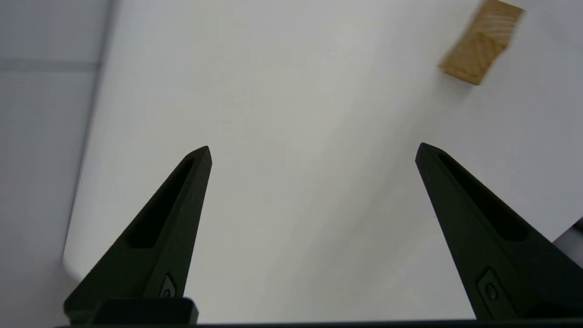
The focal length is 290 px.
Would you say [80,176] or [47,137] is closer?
[47,137]

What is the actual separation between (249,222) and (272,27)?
251 millimetres

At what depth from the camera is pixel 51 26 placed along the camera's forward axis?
326mm

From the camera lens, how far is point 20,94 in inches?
13.23

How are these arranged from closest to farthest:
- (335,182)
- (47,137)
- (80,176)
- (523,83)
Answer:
(523,83) < (335,182) < (47,137) < (80,176)

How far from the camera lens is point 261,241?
1.361ft

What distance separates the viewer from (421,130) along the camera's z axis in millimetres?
310

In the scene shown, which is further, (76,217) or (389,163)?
(76,217)

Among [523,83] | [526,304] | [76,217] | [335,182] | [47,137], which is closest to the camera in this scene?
[526,304]

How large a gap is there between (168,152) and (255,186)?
139 millimetres

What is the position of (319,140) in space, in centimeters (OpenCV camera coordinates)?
(2.8, -3.2, 34.6)

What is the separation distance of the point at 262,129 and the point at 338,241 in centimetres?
17.3

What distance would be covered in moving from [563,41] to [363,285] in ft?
1.082

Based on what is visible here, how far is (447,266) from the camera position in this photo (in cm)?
34.4

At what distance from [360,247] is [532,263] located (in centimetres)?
30.9

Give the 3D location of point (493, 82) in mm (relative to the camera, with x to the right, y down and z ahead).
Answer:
(189, -82, 278)

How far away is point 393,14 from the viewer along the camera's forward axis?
0.940ft

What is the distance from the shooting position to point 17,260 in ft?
1.541

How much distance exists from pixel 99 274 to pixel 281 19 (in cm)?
31.5

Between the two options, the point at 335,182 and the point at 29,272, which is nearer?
the point at 335,182

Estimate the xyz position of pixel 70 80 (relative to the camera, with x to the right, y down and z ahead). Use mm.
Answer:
(-294, -114, 380)

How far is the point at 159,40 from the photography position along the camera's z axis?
37.1 cm

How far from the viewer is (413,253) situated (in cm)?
35.2
